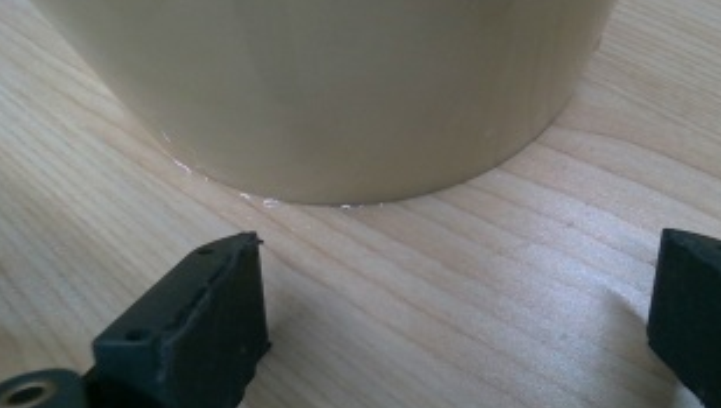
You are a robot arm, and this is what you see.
Prompt: What is the distance between the camera and the point at 297,115?
[A] 0.050 metres
[B] 0.091 metres
Response: B

Prompt: The point at 274,10 — depth?
[A] 0.685 metres
[B] 0.322 metres
[C] 0.152 metres
[D] 0.071 metres
Response: D

Prompt: Could you tell me how far apart the point at 605,327 and the point at 640,222 really are?
[A] 0.047 metres
[B] 0.028 metres
[C] 0.016 metres
[D] 0.082 metres
Response: B

Prompt: Let me know the depth of the point at 675,117.
[A] 0.058 metres
[B] 0.123 metres
Response: B

Prompt: Let me know the depth of the point at 605,327.
[A] 0.208 metres
[B] 0.098 metres
Response: B

Prompt: I wonder if the point at 472,318 is further away from the camera than the point at 698,19.
[A] Yes
[B] No
Response: B

Prompt: Find the real distance, not the image one, between the point at 698,19 and the point at 274,10.
[A] 0.134 metres
[B] 0.290 metres
Response: A

